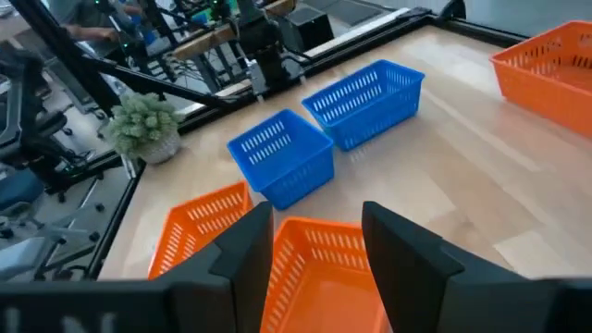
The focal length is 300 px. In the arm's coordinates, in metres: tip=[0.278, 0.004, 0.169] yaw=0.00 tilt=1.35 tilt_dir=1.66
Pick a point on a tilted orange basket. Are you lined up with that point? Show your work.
Tilted orange basket: at (323, 277)
Where the gripper would land if lowered vertically: below the picture
Error right in the picture ≈ -0.046 m
Error up in the picture ≈ 0.089 m
Picture right, in the arm's axes = (cos(yaw), sin(yaw)) = (cos(0.00), sin(0.00)) = (1.000, 0.000)
Picture up, in the arm's axes = (-sin(yaw), cos(yaw)) = (0.000, 1.000)
Move = error right · picture right + error up · picture up = -0.046 · (1.000, 0.000) + 0.089 · (0.000, 1.000) = (-0.046, 0.089) m
New position = tip + move = (0.278, 0.004) + (-0.046, 0.089) = (0.232, 0.093) m
Distance to move = √((-0.046)² + 0.089²) = 0.100 m
Lined up (within 0.02 m)? 0.100 ≥ 0.02, so no
